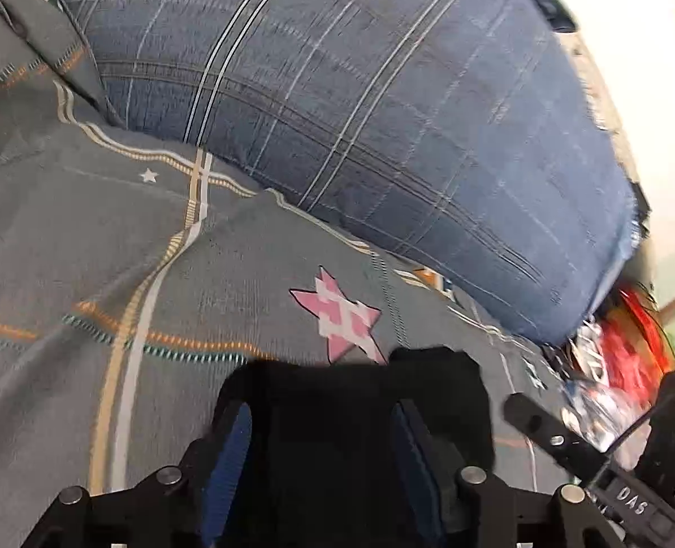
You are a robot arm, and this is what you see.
distance camera point (390,164)
In centimeters, please. Leave out the unit. 39.2
Which is at less depth: point (403,305) or point (102,398)? point (102,398)
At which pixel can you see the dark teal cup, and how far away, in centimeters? Not in the image
Estimate the camera's range to the grey patterned bedspread at (42,252). In centimeters, please. Leave out the unit. 15.5
